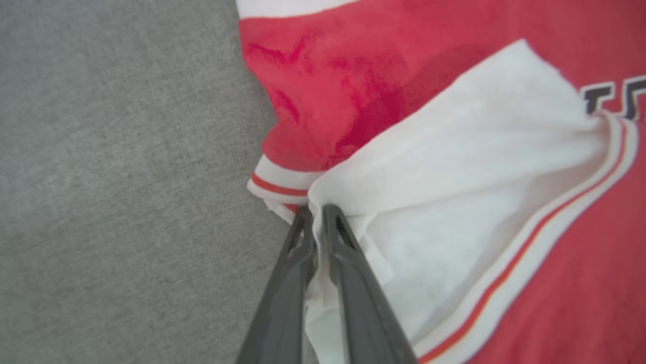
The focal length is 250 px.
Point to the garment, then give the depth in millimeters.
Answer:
(454, 176), 106 millimeters

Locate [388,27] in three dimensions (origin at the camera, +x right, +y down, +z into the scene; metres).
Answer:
(0.028, -0.073, 0.107)

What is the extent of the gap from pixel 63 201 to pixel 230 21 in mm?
101

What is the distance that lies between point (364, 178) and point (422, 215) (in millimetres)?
31

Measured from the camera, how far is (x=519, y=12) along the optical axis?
0.11m

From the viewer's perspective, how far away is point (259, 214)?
0.331ft

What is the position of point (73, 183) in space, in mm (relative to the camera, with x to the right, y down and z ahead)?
(-102, -4, 96)

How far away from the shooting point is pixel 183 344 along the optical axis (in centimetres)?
10.0

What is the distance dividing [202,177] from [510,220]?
0.14m

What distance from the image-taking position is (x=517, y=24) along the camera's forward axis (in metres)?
0.11

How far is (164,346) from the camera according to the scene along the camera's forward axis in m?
0.10

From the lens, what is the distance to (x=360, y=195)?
10.2 centimetres

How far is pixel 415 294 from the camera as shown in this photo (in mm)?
103

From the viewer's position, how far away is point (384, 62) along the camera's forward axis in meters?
0.11

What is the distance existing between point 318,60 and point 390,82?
0.03m
